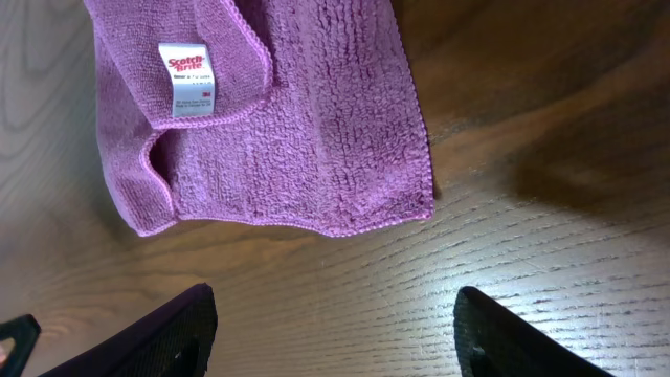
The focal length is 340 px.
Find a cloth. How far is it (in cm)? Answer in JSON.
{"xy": [304, 157], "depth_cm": 15.7}
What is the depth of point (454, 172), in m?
0.125
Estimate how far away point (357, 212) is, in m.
0.137
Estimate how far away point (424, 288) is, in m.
0.143
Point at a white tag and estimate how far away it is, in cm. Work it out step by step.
Position in the image: (184, 57)
Edges: (182, 44), (197, 115)
Size in pixels = √((197 - 182)² + (115 - 44)²) = 73 px
Actual size ≈ 3.2 cm
Distance from the camera = focal length × actual size / size in pixels = 340 × 3.2 / 73 = 14.9 cm
